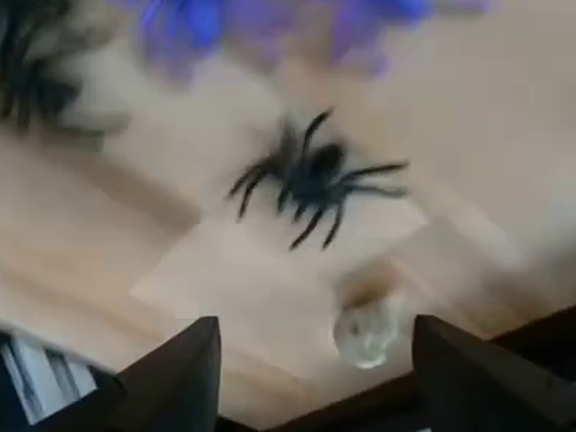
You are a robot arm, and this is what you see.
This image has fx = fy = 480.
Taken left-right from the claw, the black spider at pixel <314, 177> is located 3 mm left.
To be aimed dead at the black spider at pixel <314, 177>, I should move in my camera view up.
